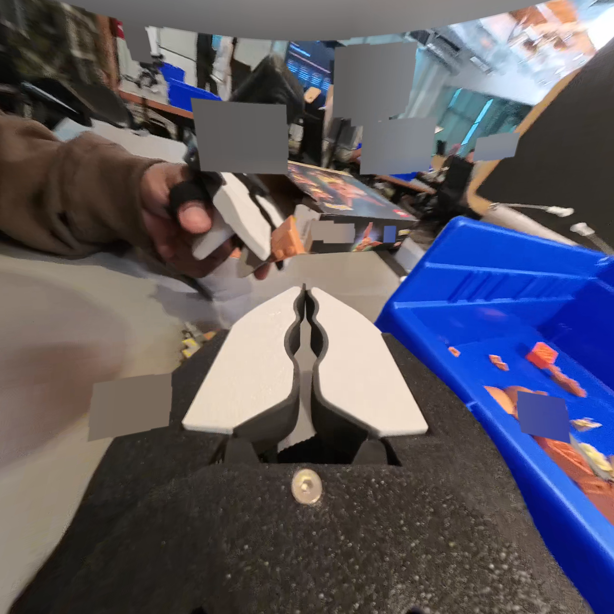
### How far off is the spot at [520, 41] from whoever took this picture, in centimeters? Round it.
449 cm.

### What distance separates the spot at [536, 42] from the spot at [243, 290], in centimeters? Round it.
733 cm.

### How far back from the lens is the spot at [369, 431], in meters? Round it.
0.06 m.

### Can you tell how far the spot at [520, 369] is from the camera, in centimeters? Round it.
23 cm.

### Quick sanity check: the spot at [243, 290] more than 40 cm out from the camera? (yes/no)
No.

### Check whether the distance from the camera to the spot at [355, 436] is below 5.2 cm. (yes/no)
No.

